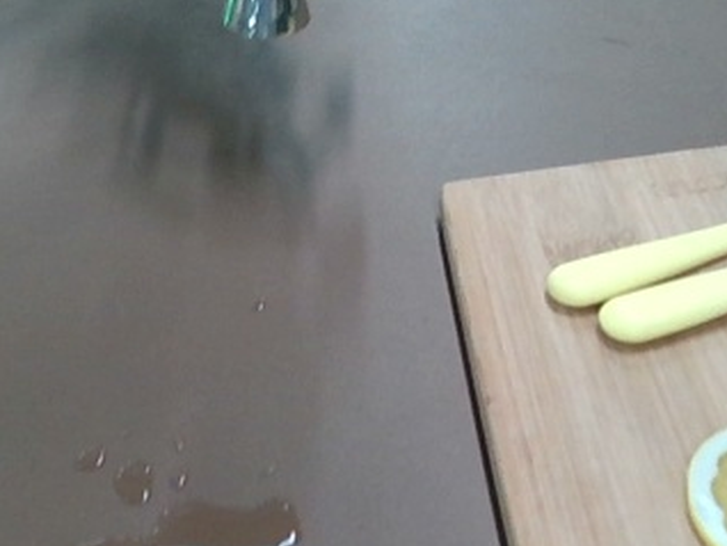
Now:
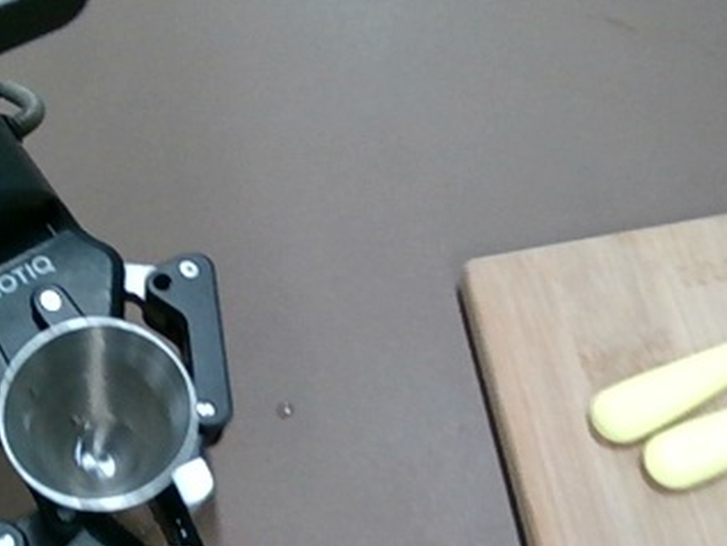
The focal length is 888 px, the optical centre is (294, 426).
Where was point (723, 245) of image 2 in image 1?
[696, 168]
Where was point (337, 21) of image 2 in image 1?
[360, 49]
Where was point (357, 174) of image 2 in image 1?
[359, 143]
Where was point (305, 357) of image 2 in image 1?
[286, 267]
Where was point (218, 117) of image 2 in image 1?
[245, 110]
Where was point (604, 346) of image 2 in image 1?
[569, 239]
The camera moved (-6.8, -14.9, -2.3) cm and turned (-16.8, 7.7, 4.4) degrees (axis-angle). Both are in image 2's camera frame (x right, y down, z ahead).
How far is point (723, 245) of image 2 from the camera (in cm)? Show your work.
In image 1: (696, 168)
Lens distortion: small
Without the rotation = (696, 168) rotated by (16.8, -7.7, -4.4) degrees = (573, -157)
Disparity in y = -157 − 245 = -402 px
Pixels from centre = -157 − 426 = -583 px
Depth = (focal length × move down − pixels from centre × move ahead) ÷ disparity = (888 × (-14.9) − (-583) × (-2.3)) ÷ (-402) = (-13231.2 − 1340.9) ÷ (-402) = -14572.1 ÷ (-402) = 36.2 cm
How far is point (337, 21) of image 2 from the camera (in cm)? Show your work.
In image 1: (360, 49)
Lens distortion: small
Without the rotation = (360, 49) rotated by (16.8, -7.7, -4.4) degrees = (194, -315)
Disparity in y = -315 − 21 = -336 px
Pixels from centre = -315 − 426 = -741 px
Depth = (focal length × move down − pixels from centre × move ahead) ÷ disparity = (888 × (-14.9) − (-741) × (-2.3)) ÷ (-336) = (-13231.2 − 1704.3) ÷ (-336) = -14935.5 ÷ (-336) = 44.5 cm
